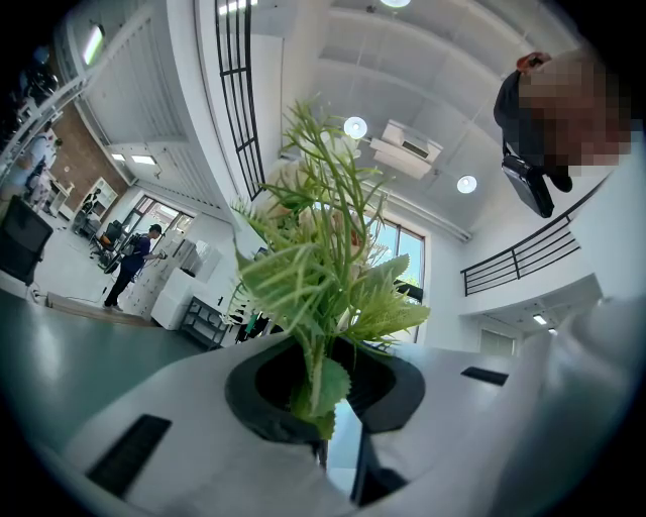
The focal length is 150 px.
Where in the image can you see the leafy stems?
[324,272]

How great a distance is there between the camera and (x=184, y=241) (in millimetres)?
2545

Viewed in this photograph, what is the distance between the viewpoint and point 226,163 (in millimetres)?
1928

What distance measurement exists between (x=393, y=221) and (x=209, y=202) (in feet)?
17.00

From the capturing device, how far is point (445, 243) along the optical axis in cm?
416.9

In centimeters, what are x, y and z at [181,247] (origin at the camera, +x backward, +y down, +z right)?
(-248.7, -22.0, -283.5)

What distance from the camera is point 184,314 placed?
2170 millimetres

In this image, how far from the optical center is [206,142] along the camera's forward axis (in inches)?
55.76

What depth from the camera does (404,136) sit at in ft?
8.73

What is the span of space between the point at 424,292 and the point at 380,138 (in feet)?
13.59

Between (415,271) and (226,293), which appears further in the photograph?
(415,271)

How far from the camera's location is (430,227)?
171.62 inches

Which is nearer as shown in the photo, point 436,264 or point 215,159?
point 215,159

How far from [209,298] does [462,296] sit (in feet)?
20.70

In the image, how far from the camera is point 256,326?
2359 millimetres

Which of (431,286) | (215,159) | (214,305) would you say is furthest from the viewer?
(431,286)

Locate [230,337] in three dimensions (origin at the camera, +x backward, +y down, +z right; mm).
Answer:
(-2375, 1426, -1638)

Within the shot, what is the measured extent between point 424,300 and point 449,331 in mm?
1075
